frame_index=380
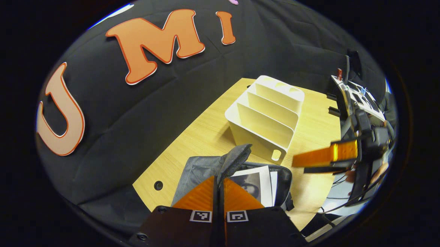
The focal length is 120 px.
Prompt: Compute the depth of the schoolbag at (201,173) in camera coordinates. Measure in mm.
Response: 425

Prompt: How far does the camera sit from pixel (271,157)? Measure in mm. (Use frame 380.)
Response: 405

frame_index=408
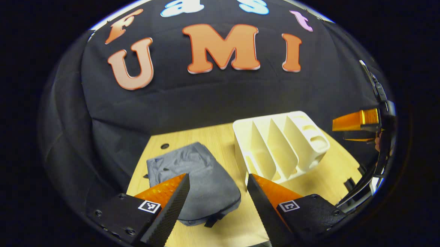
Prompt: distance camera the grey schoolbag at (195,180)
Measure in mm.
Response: 400

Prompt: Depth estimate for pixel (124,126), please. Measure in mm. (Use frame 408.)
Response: 651

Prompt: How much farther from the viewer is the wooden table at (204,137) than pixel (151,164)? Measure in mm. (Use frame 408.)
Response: 221

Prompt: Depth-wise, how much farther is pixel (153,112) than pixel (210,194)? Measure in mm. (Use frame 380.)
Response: 354

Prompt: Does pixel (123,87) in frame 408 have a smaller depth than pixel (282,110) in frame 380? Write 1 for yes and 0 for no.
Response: 0

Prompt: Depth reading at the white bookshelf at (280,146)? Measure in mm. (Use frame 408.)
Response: 427

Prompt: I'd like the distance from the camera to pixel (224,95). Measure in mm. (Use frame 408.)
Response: 655

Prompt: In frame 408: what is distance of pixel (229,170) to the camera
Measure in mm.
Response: 474

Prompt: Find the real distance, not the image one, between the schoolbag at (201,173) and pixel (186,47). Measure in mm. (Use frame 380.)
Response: 595

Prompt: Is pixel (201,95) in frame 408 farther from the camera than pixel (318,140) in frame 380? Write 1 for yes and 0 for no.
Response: 1

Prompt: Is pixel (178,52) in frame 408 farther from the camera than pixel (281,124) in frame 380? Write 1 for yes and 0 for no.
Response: 1

